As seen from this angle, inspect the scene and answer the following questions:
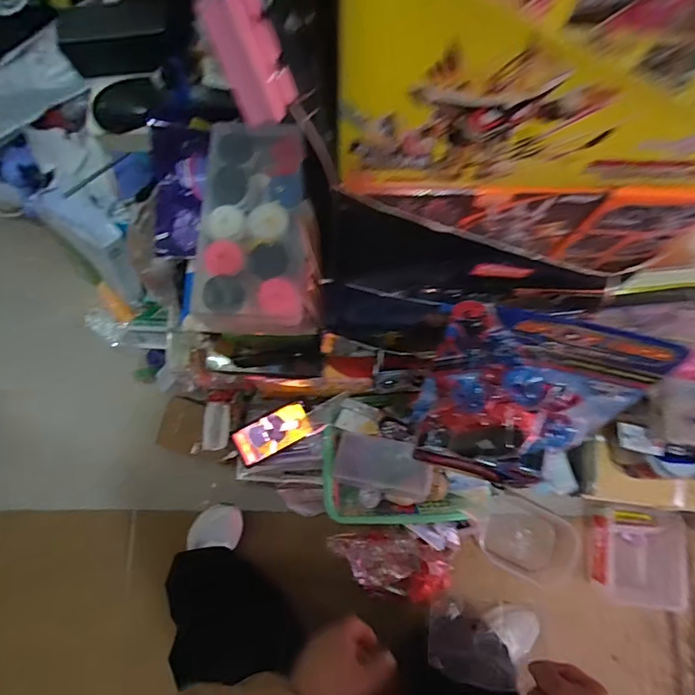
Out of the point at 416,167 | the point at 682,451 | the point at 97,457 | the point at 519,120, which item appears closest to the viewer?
the point at 519,120

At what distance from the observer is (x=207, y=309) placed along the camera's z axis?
1.267 ft

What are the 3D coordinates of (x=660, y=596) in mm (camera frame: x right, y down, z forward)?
(670, 532, 1026)

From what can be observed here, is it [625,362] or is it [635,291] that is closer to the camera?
[625,362]

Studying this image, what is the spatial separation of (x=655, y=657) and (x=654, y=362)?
3.348ft

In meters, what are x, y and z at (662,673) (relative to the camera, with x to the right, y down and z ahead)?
(0.665, 0.690, 1.013)

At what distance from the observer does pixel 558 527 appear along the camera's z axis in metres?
1.076

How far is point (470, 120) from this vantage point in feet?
0.669

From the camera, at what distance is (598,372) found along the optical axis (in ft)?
1.255

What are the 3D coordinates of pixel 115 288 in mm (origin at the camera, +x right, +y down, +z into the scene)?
(-512, -130, 1057)

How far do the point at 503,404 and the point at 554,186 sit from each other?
0.231 metres

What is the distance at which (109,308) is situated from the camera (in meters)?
1.071

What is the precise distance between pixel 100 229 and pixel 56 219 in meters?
0.099

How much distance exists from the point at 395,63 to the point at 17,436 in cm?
153.6

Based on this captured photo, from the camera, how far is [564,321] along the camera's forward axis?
1.148ft

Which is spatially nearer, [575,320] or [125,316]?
[575,320]

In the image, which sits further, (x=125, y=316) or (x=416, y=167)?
(x=125, y=316)

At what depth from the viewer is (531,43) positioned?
0.547 ft

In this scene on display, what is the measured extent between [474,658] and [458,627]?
32 mm

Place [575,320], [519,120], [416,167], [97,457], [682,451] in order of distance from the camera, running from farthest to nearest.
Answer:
[97,457]
[682,451]
[575,320]
[416,167]
[519,120]

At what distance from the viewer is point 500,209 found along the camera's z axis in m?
0.269

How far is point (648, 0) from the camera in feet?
0.534

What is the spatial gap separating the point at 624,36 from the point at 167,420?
3.451 ft
